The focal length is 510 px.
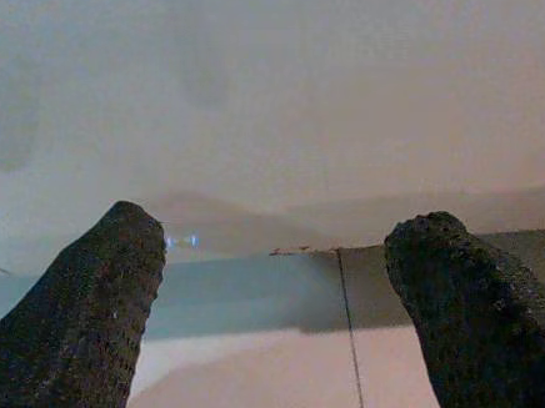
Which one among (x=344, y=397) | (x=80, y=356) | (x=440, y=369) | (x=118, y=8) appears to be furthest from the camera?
(x=344, y=397)

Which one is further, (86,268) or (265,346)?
(265,346)

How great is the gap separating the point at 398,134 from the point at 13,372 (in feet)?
0.981

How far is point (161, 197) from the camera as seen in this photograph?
0.392 metres

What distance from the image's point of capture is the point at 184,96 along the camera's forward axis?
254 millimetres

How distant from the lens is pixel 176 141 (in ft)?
0.987

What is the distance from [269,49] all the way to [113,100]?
0.086 metres

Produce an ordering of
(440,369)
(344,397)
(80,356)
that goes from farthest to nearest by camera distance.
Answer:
(344,397) > (440,369) > (80,356)

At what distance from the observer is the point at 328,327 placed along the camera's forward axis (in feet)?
2.280

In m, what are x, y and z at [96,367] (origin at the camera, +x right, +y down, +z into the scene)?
(-0.024, 0.023, 0.068)

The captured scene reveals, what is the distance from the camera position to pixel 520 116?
32.8 centimetres

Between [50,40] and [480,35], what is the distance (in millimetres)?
192

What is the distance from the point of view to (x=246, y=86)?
0.252 meters

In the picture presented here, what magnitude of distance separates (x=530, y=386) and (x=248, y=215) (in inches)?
15.63

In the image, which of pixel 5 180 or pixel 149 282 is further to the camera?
pixel 5 180

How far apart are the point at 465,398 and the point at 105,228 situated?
6.6cm

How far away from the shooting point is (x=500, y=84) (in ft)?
0.921

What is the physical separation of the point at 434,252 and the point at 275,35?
152 millimetres

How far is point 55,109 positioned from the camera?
0.824 feet

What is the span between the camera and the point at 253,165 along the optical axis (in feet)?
1.149

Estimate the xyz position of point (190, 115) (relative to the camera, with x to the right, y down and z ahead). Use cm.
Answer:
(-4.6, -4.9, 27.2)

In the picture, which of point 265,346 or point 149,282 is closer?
point 149,282

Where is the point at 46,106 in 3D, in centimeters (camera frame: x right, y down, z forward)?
(-11.6, -5.0, 24.8)
